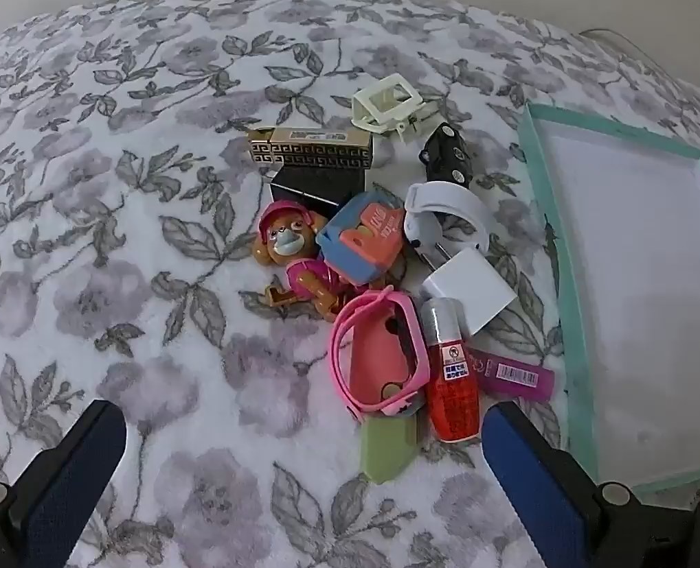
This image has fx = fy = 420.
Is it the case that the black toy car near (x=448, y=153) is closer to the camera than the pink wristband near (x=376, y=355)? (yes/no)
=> No.
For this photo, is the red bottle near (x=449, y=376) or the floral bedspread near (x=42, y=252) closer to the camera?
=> The red bottle.
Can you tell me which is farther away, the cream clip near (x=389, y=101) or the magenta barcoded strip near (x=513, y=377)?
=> The cream clip.
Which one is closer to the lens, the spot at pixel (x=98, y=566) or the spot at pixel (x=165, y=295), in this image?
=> The spot at pixel (x=98, y=566).
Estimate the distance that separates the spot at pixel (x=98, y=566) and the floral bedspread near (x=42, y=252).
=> 23.4 cm.
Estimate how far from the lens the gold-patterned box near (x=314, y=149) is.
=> 25.8 cm.
